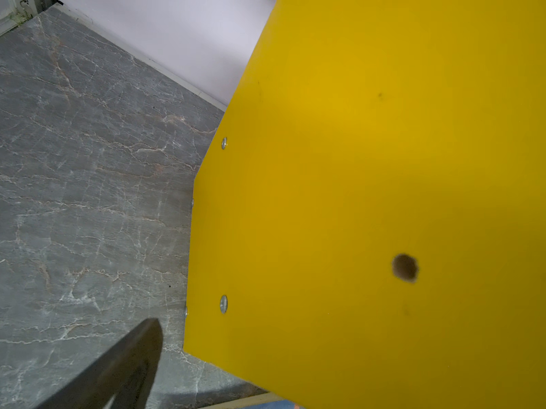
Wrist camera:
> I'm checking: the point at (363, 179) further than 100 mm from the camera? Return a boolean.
false
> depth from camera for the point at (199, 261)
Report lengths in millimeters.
241 mm
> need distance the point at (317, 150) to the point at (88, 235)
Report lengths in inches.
10.8 in
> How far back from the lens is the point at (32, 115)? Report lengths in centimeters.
26.2 cm
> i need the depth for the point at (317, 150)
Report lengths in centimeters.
9.1 cm
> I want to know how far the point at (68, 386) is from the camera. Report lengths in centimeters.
6.1 cm
